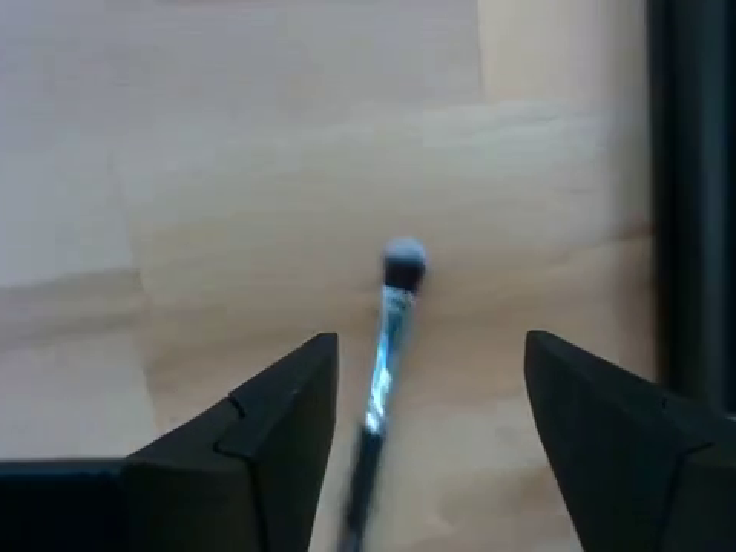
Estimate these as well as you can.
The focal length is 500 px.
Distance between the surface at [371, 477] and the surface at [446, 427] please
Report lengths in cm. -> Approx. 2.8 centimeters.
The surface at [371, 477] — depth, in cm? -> Approx. 15.7 centimeters.
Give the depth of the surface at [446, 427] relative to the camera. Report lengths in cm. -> Approx. 15.7 centimeters.
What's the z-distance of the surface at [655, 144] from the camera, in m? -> Approx. 0.144 meters.
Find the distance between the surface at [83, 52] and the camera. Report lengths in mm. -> Approx. 127 millimeters.
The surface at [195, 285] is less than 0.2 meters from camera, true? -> Yes.
